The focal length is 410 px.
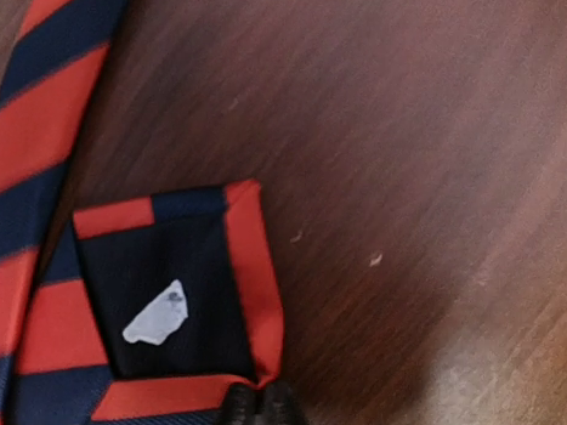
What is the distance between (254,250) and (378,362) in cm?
4.2

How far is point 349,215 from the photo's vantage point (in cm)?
9.7

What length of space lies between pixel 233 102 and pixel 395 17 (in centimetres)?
4.7

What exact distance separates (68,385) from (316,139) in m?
0.096

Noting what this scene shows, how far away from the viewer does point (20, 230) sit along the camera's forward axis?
3.76 inches

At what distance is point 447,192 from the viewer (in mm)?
96

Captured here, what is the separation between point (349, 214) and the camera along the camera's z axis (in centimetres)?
9.7

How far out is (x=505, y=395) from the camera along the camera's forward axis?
3.80 inches

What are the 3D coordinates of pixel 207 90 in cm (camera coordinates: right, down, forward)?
(-1.9, -3.0, 9.8)

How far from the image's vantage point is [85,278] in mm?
101

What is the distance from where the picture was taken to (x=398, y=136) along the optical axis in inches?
3.77

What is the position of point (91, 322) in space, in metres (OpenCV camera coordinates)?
(-0.051, 0.030, 0.100)

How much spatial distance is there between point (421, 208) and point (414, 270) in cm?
1.5

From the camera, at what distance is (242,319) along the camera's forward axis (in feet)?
0.322

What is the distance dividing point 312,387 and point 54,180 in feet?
0.283

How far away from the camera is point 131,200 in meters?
0.099

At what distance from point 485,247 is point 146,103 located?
94 mm

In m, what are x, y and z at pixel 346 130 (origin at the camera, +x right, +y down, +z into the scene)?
(0.015, -0.019, 0.097)
